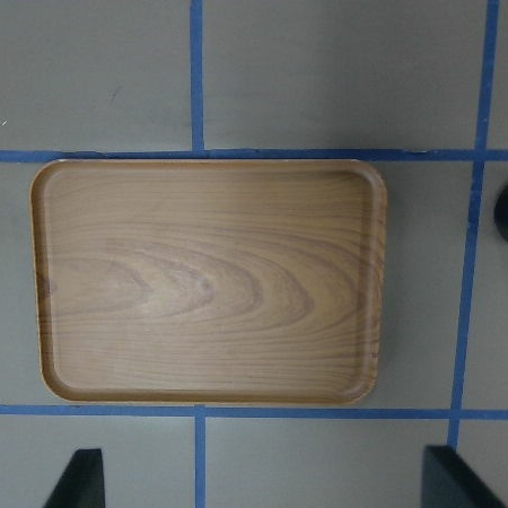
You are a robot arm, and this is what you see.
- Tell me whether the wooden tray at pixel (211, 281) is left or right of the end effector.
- Hmm, left.
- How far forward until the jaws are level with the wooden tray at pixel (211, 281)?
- 31.7 centimeters ahead.
